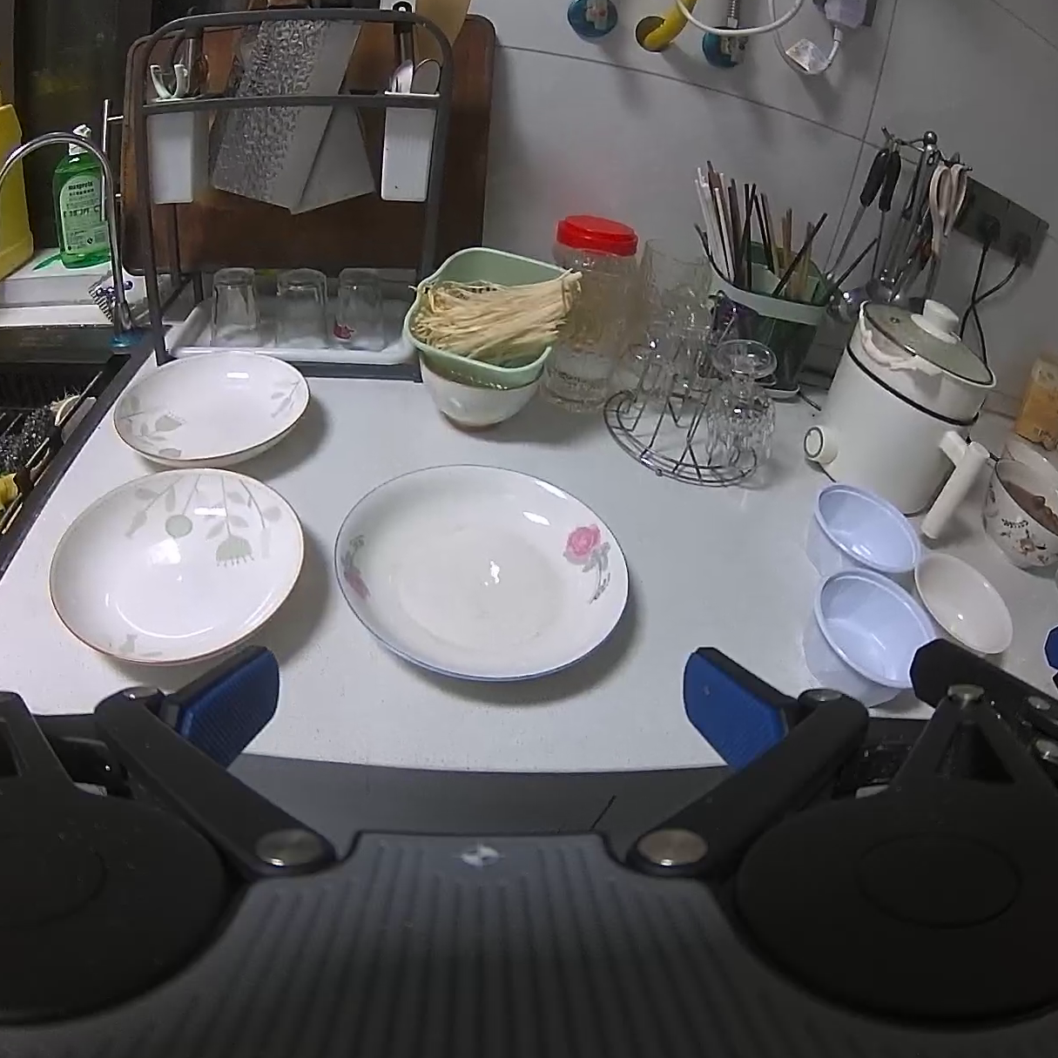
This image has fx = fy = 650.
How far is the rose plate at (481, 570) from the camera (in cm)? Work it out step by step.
True size ≈ 20.3 cm
Edge pixels: (334, 573), (629, 573)
Size in the image = 629 - 334 = 295 px
Distance from the camera = focal length × true size / size in the image = 650 × 20.3 / 295 = 44.7 cm
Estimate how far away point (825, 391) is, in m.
0.827
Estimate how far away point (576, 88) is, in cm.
62.8
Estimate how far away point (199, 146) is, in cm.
50.2
